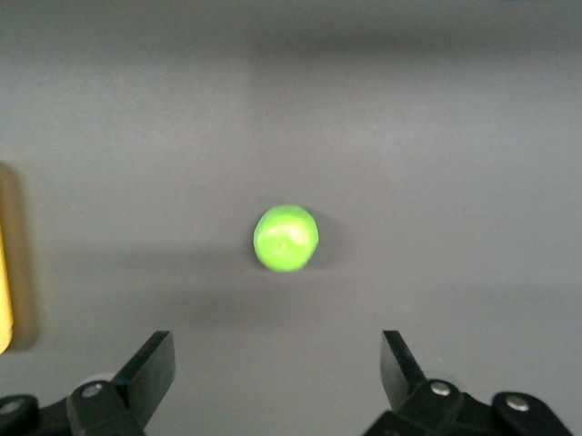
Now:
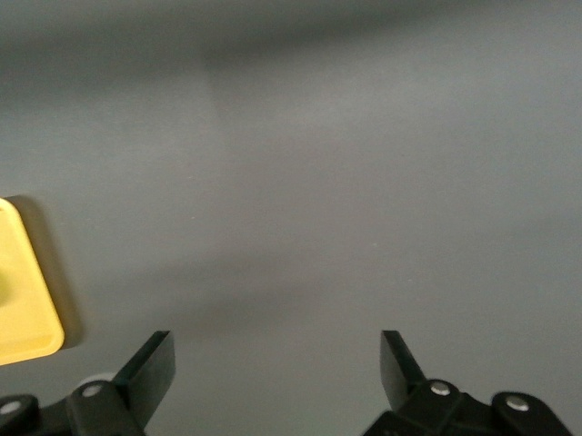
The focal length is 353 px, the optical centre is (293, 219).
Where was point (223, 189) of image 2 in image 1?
[239, 204]
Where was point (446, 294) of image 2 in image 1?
[480, 385]
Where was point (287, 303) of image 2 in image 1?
[286, 355]
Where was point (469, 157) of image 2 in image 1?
[543, 227]
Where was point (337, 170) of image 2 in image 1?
[381, 210]
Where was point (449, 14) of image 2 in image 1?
[557, 52]
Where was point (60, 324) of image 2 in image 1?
[11, 322]
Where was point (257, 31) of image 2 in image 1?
[321, 26]
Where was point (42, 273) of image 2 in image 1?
[4, 258]
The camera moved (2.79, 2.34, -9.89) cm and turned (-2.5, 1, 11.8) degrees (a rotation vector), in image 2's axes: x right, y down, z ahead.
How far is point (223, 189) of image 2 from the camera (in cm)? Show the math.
Match in image 1: (239, 204)
Lens distortion: small
With the camera's turn undone = (239, 204) rotated by (2.5, -1, -11.8) degrees = (229, 201)
Disparity in y = 201 - 189 = 12 px
Pixels from centre = 201 - 219 = -18 px
Depth = (focal length × move down - pixels from centre × move ahead) / disparity = (353 × 2.34 - (-18) × (-9.89)) / 12 = (826.02 - 178.02) / 12 = 648 / 12 = 54.0 cm
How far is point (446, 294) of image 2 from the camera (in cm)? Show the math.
Match in image 1: (480, 385)
Lens distortion: small
With the camera's turn undone = (480, 385) rotated by (2.5, -1, -11.8) degrees = (497, 326)
Disparity in x = 497 - 446 = 51 px
Pixels from centre = 497 - 293 = 204 px
Depth = (focal length × move right - pixels from centre × move ahead) / disparity = (353 × 2.79 - 204 × (-9.89)) / 51 = (984.87 - (-2017.56)) / 51 = 3002.43 / 51 = 58.9 cm
